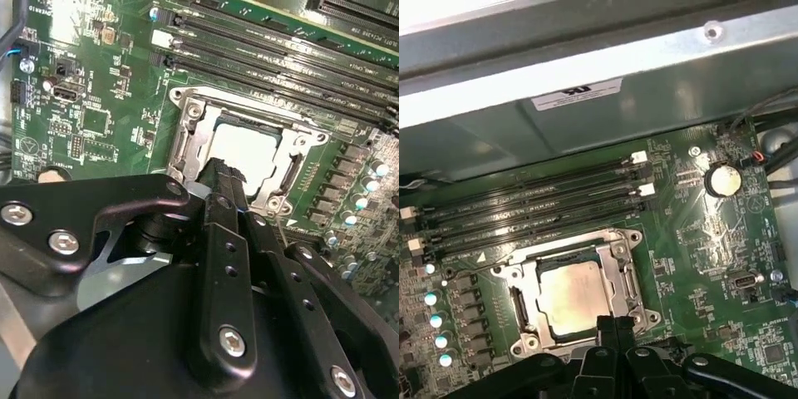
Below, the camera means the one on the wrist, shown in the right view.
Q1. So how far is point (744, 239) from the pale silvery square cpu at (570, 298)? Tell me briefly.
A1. Straight-line distance, point (744, 239) to the pale silvery square cpu at (570, 298): 0.123 meters.

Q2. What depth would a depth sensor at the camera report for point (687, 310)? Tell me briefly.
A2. The camera is separated from point (687, 310) by 0.222 meters.

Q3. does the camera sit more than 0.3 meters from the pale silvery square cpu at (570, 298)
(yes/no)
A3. No

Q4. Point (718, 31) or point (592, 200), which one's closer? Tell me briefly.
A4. Between point (592, 200) and point (718, 31), the one closer to the camera is point (718, 31).

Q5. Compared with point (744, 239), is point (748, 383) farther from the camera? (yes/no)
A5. No

